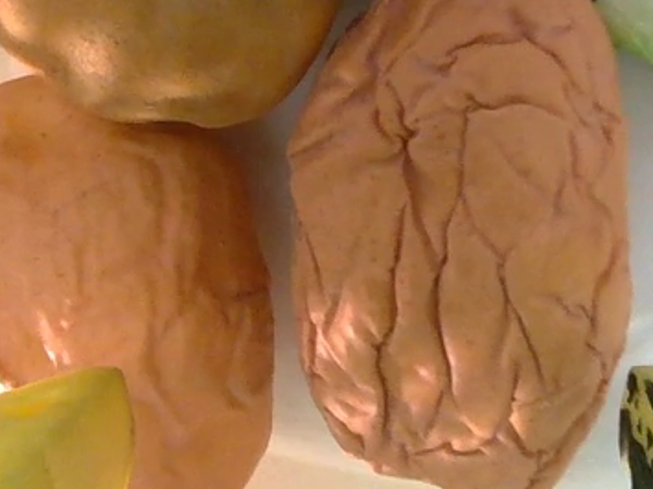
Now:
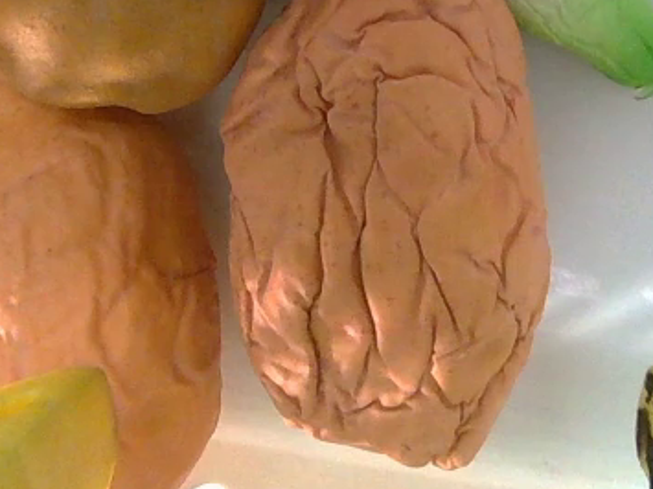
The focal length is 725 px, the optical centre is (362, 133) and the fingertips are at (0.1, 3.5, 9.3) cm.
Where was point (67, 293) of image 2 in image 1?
[120, 317]
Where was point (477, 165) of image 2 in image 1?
[572, 203]
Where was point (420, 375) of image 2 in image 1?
[497, 422]
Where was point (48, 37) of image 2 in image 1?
[108, 52]
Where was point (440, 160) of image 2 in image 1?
[532, 197]
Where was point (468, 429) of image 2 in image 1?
[542, 476]
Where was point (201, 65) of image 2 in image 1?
[269, 81]
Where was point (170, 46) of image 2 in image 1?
[237, 63]
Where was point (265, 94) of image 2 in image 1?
[340, 118]
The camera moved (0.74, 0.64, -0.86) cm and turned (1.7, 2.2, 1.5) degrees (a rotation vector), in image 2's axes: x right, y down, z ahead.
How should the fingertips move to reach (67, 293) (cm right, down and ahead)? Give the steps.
Same point in image 1: (120, 317)
Lens distortion: small
Without the rotation = (120, 317) rotated by (-1.7, -2.2, -1.5) degrees = (92, 350)
Parallax in y = 350 - 293 = 57 px
Pixels from centre = 350 - 133 = 217 px
Depth = (focal length · move down - pixels from centre · move ahead) / parallax = (725 · 0.64 - 217 · (-0.86)) / 57 = (464 - (-186.62)) / 57 = 650.62 / 57 = 11.4 cm
Right of the camera = (x - centre x) · depth / focal length = (67 - 362) · 11.4 / 725 = -4.6 cm
Down from the camera = (y - centre y) · depth / focal length = (293 - 133) · 11.4 / 725 = 2.5 cm
From the fingertips = (right, down, depth) - fingertips = (-4.6, 2.5, 11.4) - (0.1, 3.5, 9.3) = (-4.7, -1.0, 2.1) cm
Is that point where the fingertips would close? no
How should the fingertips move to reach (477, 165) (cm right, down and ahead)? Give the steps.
Same point in image 1: (572, 203)
Lens distortion: small
Without the rotation = (572, 203) rotated by (-1.7, -2.2, -1.5) degrees = (545, 219)
Parallax in x = 545 - 477 = 68 px
Pixels from centre = 545 - 362 = 183 px
Depth = (focal length · move right - pixels from centre · move ahead) / parallax = (725 · 0.74 - 183 · (-0.86)) / 68 = (536.5 - (-157.38)) / 68 = 693.88 / 68 = 10.2 cm
Right of the camera = (x - centre x) · depth / focal length = (477 - 362) · 10.2 / 725 = 1.6 cm
Down from the camera = (y - centre y) · depth / focal length = (165 - 133) · 10.2 / 725 = 0.5 cm
From the fingertips = (right, down, depth) - fingertips = (1.6, 0.5, 10.2) - (0.1, 3.5, 9.3) = (1.5, -3.0, 0.9) cm
Is that point where the fingertips would close? no
